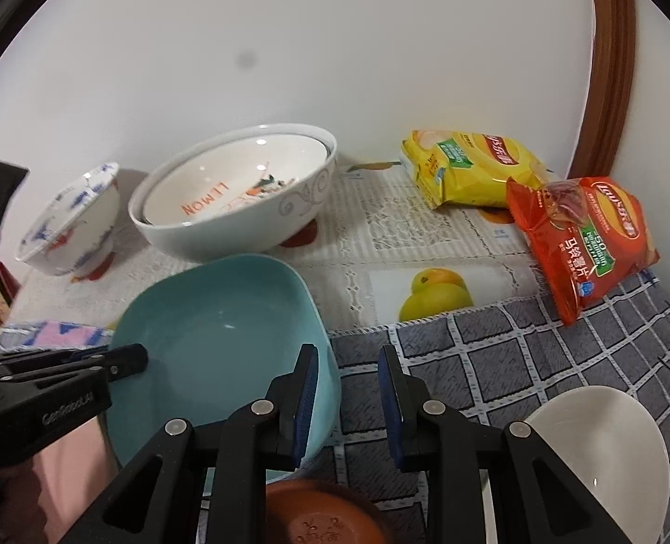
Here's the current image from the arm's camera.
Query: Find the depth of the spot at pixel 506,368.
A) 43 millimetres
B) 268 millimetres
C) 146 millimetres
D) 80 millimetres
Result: C) 146 millimetres
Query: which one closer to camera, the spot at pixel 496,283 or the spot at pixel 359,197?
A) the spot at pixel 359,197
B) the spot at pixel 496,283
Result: B) the spot at pixel 496,283
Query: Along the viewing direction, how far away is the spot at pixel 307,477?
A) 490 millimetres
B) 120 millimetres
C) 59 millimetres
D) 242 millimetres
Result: B) 120 millimetres
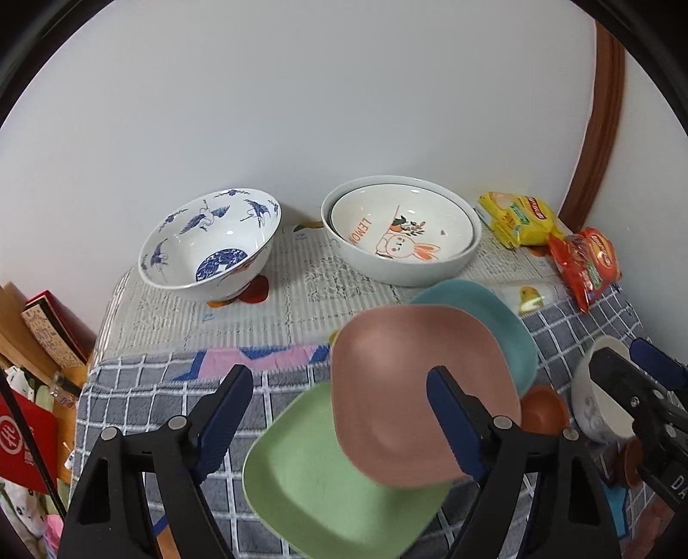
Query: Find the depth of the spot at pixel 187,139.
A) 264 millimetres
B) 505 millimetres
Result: A) 264 millimetres
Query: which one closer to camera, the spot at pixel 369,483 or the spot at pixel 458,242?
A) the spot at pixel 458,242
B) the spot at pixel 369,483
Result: B) the spot at pixel 369,483
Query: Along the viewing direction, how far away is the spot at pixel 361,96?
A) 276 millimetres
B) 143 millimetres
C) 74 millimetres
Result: A) 276 millimetres
